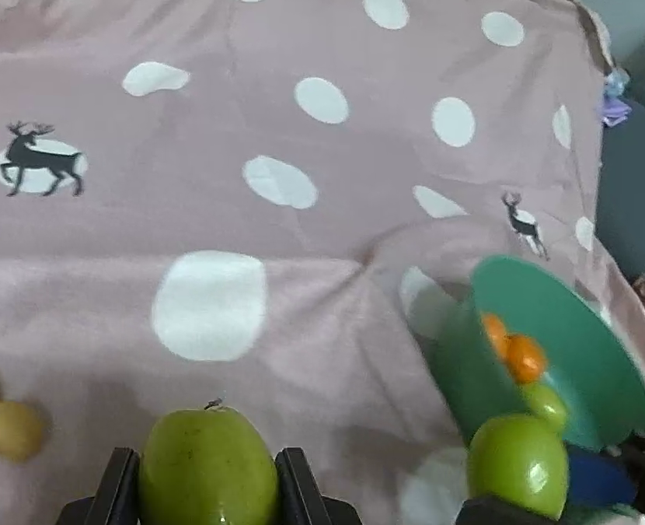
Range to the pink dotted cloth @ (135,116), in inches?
15.5 inches
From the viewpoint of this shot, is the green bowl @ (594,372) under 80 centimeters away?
Yes
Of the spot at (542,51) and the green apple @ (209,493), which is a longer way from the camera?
The spot at (542,51)
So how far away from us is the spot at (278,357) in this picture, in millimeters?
269 millimeters
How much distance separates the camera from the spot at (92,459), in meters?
0.178 meters
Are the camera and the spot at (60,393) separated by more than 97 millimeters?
Yes
